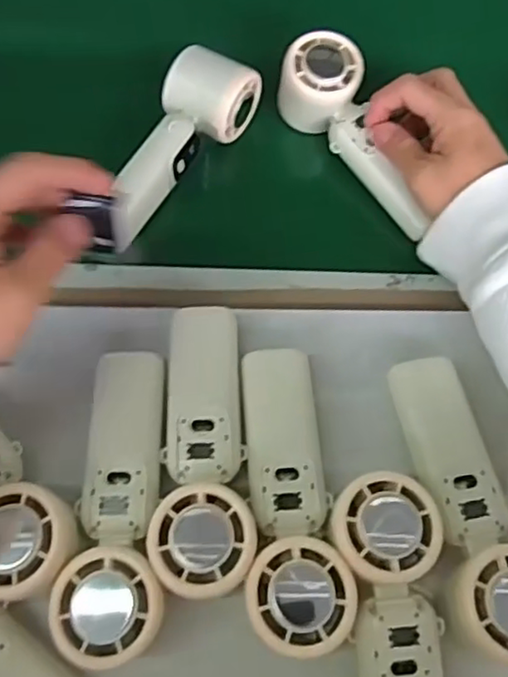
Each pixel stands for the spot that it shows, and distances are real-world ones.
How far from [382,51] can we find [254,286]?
48.9 centimetres

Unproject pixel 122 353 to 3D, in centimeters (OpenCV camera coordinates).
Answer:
(-8.3, 0.8, 40.8)

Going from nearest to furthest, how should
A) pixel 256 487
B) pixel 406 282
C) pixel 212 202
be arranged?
pixel 256 487 < pixel 406 282 < pixel 212 202

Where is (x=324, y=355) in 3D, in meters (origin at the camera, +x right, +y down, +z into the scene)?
(0.047, 0.010, 0.432)

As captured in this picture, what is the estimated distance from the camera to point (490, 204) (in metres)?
0.387

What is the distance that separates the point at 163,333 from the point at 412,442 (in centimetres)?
16.5

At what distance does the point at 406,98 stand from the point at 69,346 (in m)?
0.272

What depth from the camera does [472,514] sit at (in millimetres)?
371

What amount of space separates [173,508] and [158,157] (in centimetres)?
23.0

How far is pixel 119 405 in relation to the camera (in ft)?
1.289

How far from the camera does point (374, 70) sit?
0.803 m

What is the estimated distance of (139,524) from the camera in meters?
0.364

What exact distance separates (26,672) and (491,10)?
77.9cm

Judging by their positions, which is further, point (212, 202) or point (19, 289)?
point (212, 202)

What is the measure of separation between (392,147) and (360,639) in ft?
0.989

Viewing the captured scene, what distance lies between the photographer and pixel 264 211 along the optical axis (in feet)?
1.770

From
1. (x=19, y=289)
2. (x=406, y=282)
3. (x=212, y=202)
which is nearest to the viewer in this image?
(x=19, y=289)

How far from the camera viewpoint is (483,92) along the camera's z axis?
0.788 m

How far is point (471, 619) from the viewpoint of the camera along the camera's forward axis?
34.2 cm

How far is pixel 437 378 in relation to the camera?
15.76 inches

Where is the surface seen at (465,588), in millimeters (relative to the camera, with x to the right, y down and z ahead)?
(108, 127, 348)

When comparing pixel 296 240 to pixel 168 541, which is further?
pixel 296 240

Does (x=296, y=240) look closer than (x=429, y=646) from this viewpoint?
No
